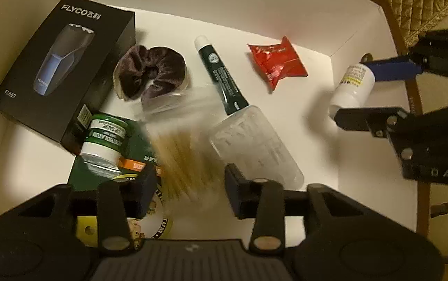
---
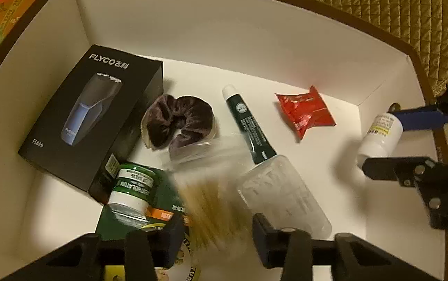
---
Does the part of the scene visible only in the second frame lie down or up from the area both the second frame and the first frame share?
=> Up
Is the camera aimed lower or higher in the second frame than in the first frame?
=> Higher
